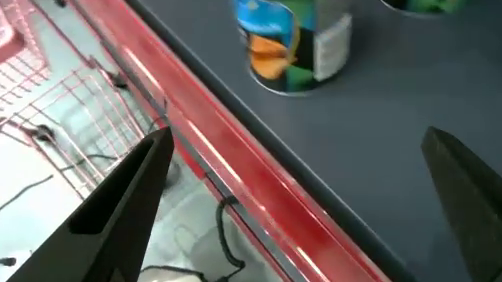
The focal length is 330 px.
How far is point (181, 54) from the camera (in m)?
0.235
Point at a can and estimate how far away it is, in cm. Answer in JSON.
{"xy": [293, 3], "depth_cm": 13.8}
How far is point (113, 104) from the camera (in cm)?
135.1
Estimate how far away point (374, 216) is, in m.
0.164
